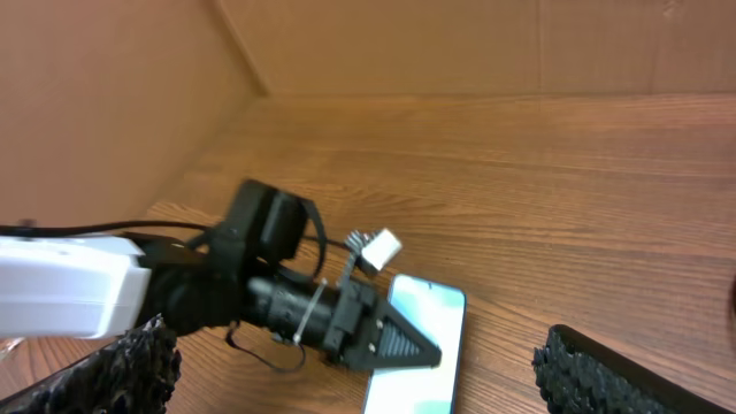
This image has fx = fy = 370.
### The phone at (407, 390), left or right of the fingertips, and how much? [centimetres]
right 3.6 cm

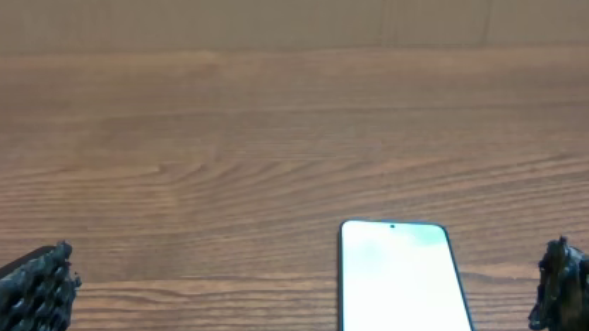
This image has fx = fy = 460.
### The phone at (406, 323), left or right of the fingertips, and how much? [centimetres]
right 6.6 cm

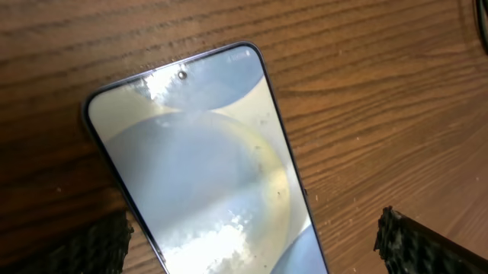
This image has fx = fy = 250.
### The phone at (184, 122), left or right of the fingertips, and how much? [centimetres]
left 2.4 cm

